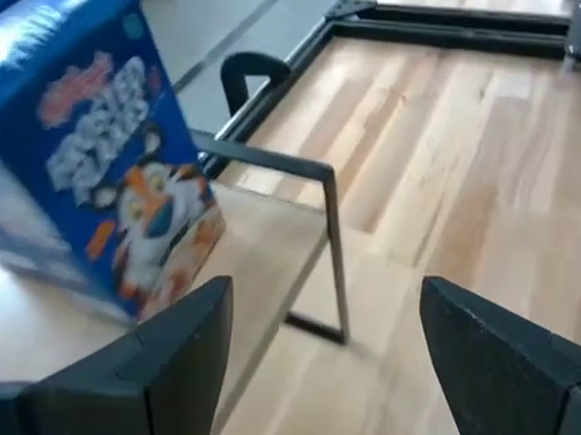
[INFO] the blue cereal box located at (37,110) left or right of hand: left
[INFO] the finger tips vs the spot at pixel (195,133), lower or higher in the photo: lower
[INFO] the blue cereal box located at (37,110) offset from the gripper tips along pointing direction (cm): 3
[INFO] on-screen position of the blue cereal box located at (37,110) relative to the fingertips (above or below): above
